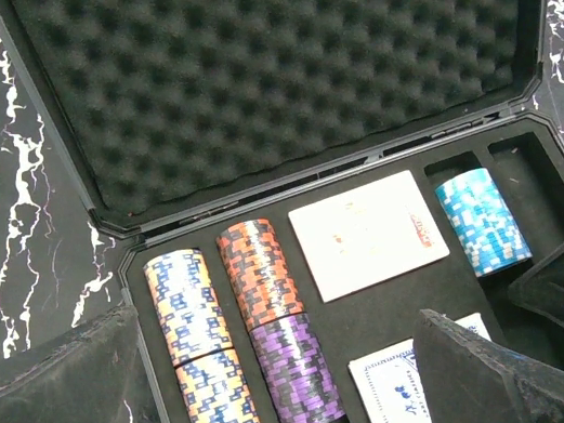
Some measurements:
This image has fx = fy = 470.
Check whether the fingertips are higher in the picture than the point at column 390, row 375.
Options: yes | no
yes
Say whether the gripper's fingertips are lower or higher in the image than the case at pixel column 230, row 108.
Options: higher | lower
lower
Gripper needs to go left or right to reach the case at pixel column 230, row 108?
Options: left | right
left
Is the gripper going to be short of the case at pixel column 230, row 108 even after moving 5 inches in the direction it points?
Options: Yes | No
Yes
